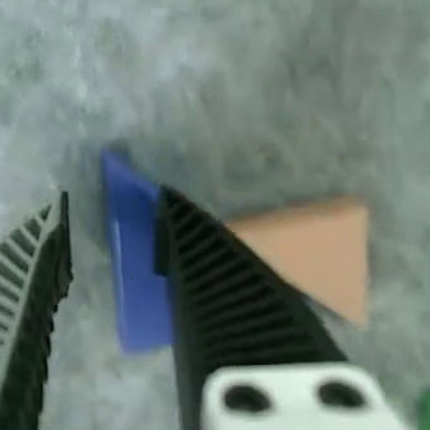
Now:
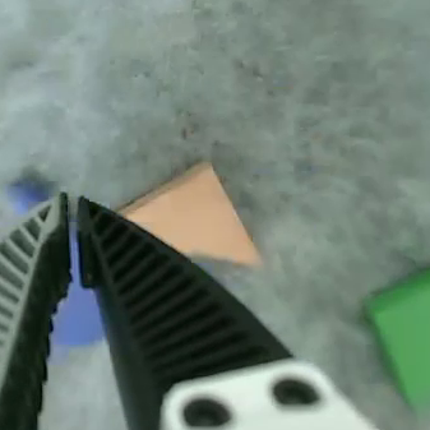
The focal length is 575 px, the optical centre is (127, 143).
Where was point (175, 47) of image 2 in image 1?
[369, 65]
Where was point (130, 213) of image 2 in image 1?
[255, 228]
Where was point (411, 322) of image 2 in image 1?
out of view
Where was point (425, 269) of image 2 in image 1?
out of view
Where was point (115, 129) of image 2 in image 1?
[272, 130]
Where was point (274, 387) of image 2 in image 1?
on the gripper
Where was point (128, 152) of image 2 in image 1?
[275, 160]
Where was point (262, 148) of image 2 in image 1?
[407, 205]
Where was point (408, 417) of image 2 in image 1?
out of view
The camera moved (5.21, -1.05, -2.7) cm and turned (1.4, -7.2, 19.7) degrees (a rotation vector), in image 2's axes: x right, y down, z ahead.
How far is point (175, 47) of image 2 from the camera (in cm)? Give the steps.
Match in image 1: (369, 65)
Lens distortion: small
With the camera's turn undone = (369, 65) rotated by (-1.4, 7.2, -19.7) degrees = (415, -19)
Shift in x = 415 - 175 = 240 px
Pixels from centre = 415 - 127 = 288 px
Depth = (focal length * move right - pixels from centre * move ahead) / shift = (575 * 5.21 - 288 * (-2.7)) / 240 = (2995.75 - (-777.6)) / 240 = 3773.35 / 240 = 15.7 cm
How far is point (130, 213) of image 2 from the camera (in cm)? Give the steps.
Match in image 1: (255, 228)
Lens distortion: small
With the camera's turn undone = (255, 228) rotated by (-1.4, 7.2, -19.7) degrees = (357, 183)
Shift in x = 357 - 130 = 227 px
Pixels from centre = 357 - 127 = 230 px
Depth = (focal length * move right - pixels from centre * move ahead) / shift = (575 * 5.21 - 230 * (-2.7)) / 227 = (2995.75 - (-621)) / 227 = 3616.75 / 227 = 15.9 cm
